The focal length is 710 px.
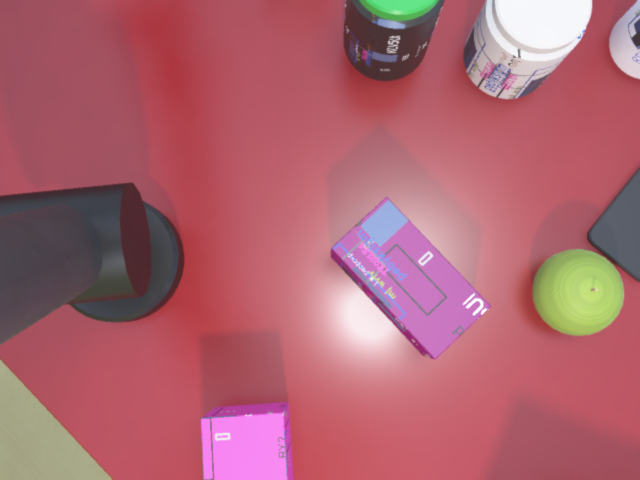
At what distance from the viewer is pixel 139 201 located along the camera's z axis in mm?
553

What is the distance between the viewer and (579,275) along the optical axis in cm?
59.2

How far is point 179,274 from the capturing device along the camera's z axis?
64.6 centimetres

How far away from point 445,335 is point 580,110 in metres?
0.269

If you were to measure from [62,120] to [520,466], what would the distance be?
53.6 cm

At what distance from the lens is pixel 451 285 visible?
581 millimetres

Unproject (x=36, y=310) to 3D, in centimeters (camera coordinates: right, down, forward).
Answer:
(-15.3, 3.8, 38.3)

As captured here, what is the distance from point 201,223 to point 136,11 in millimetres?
221

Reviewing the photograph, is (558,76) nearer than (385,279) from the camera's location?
No

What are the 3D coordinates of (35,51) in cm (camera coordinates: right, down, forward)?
(-27.7, -18.4, 69.0)

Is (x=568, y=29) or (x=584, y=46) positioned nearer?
(x=568, y=29)

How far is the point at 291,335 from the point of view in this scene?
0.655m

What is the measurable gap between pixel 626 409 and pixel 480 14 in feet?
1.236

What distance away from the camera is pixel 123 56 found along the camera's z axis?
68.9 cm

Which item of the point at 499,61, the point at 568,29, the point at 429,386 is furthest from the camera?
the point at 429,386

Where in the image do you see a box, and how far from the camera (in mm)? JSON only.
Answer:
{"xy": [408, 279], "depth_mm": 582}

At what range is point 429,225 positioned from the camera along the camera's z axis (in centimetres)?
66.6

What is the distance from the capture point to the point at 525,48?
22.31 inches
